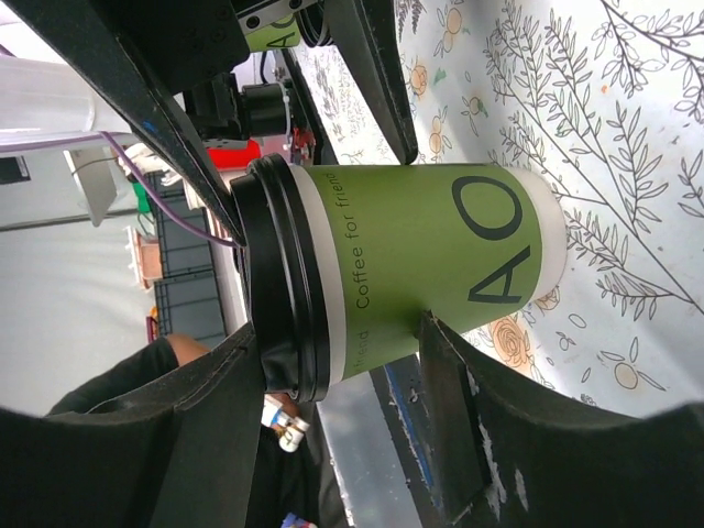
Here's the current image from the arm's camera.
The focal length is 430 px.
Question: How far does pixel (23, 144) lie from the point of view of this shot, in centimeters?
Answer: Its depth is about 75.6 centimetres.

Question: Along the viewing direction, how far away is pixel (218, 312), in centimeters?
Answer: The camera is 248.3 centimetres from pixel (218, 312).

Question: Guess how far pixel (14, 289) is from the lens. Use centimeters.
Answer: Its depth is about 275.3 centimetres.

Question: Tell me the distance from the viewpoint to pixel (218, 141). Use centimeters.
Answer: 49.5 centimetres or so.

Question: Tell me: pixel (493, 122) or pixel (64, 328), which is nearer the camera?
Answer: pixel (493, 122)

